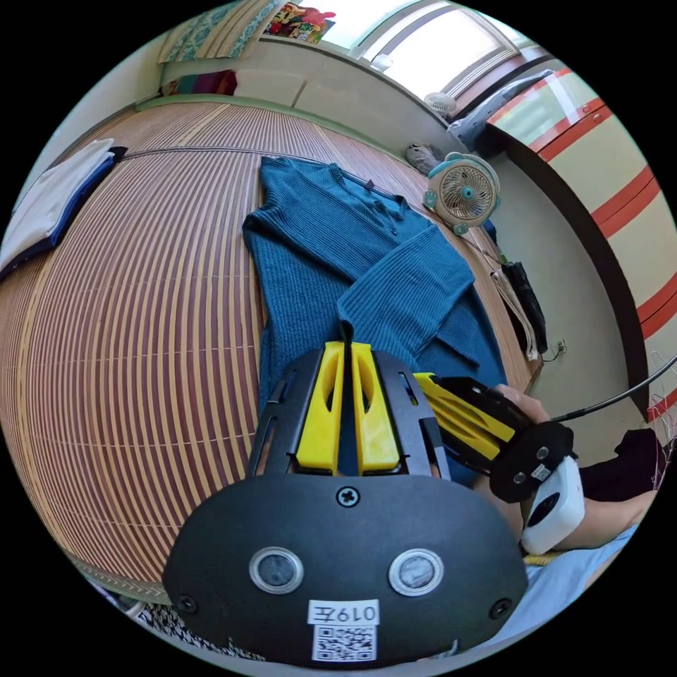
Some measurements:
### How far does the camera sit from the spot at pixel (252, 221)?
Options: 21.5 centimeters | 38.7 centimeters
21.5 centimeters

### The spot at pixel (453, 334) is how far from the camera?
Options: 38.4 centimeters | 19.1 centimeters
38.4 centimeters

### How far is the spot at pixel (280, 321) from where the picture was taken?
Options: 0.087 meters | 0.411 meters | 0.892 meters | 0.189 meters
0.189 meters

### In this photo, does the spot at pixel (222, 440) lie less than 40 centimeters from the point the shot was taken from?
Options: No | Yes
Yes

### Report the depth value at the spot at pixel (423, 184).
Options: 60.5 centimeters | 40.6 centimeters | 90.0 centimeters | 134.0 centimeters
90.0 centimeters

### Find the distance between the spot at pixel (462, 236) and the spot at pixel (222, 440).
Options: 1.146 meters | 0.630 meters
1.146 meters

